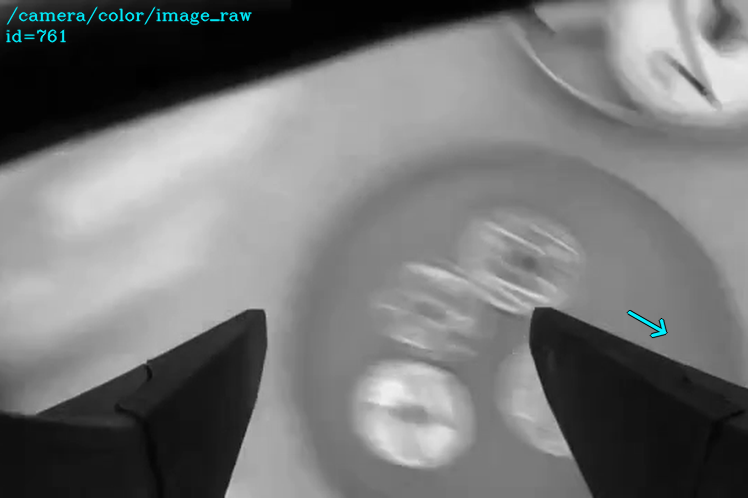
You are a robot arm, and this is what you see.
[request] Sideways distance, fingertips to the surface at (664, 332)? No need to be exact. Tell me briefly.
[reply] Looks like 0.13 m right.
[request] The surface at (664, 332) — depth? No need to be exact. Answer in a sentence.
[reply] The depth is 0.20 m.
